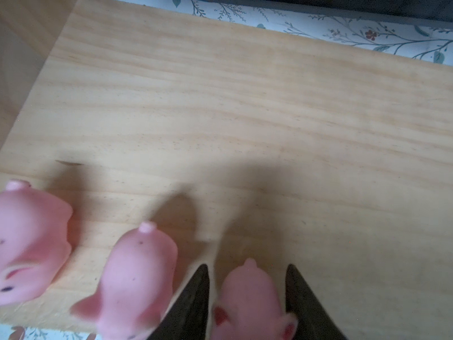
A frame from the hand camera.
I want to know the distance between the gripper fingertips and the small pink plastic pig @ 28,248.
Looks like 9.4 centimetres.
